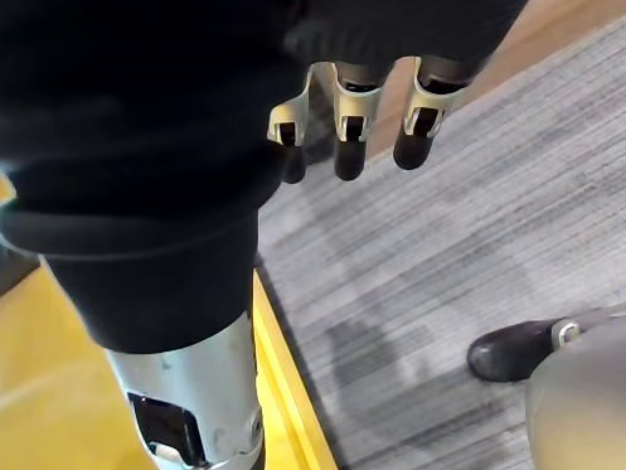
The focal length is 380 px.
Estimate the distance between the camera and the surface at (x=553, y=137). The range from the camera to the surface at (x=553, y=137) is 22.7 inches.
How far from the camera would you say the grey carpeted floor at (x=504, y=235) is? From the look of it, the grey carpeted floor at (x=504, y=235) is 22.1 inches from the camera.
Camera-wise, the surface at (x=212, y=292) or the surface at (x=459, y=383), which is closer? For the surface at (x=212, y=292) versus the surface at (x=459, y=383), closer to the camera is the surface at (x=212, y=292).
